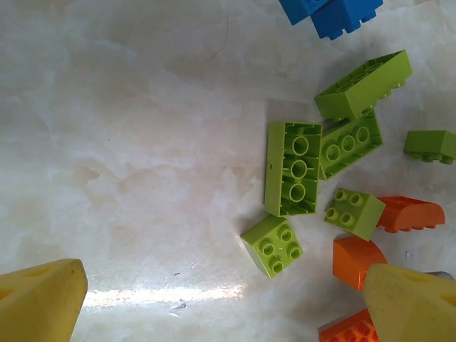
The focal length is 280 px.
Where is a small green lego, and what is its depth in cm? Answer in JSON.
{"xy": [429, 146], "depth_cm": 23.6}
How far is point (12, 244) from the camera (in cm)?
15.3
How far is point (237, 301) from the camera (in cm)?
21.1
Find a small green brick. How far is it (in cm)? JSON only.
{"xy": [271, 242], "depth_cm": 19.2}
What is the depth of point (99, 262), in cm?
17.1
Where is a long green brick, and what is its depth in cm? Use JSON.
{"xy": [371, 82], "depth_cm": 19.2}
